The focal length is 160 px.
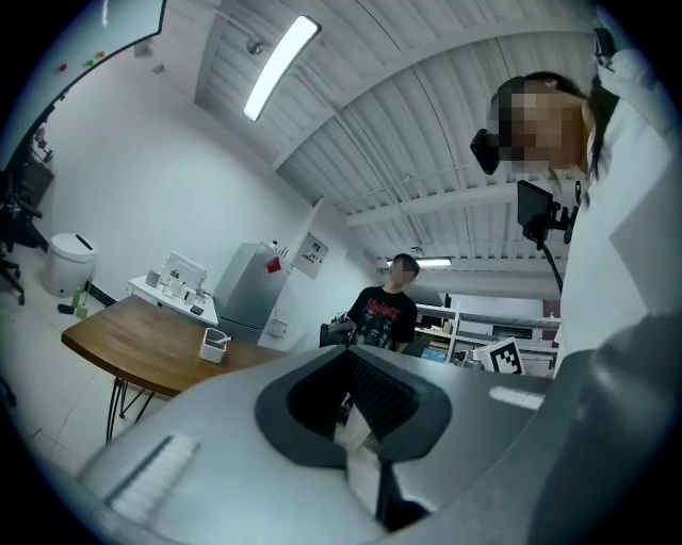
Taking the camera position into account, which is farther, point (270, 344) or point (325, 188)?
point (325, 188)

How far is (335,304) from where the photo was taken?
120.57 inches

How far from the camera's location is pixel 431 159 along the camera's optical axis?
1.417 m

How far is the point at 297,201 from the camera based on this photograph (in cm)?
249.2

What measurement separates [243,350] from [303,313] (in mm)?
1655

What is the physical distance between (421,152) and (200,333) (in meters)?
2.404

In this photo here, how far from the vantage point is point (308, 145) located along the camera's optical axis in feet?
5.973

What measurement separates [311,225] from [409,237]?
1826 millimetres

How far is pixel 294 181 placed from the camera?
7.984ft

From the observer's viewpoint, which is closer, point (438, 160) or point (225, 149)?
point (438, 160)

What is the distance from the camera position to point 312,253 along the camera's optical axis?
2492 millimetres

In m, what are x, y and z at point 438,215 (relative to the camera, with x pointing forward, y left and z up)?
(2.126, -1.434, 0.816)

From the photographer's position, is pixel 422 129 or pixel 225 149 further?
pixel 225 149

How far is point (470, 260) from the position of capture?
2.654 m

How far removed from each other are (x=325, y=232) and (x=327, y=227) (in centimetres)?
11.1

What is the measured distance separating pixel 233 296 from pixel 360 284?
2.745 metres

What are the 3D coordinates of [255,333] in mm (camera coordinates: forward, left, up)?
(1553, 945, -694)

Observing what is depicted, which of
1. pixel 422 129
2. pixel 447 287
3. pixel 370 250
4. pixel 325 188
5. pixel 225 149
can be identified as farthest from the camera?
pixel 370 250

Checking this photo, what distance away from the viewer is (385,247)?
3.582m

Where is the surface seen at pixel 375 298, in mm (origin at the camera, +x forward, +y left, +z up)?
(1174, -248, -214)

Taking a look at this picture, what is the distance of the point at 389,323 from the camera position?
107.7 centimetres

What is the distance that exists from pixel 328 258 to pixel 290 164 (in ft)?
5.485

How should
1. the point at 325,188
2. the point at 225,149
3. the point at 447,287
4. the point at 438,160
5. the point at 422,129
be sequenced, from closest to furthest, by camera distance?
the point at 422,129
the point at 438,160
the point at 225,149
the point at 325,188
the point at 447,287
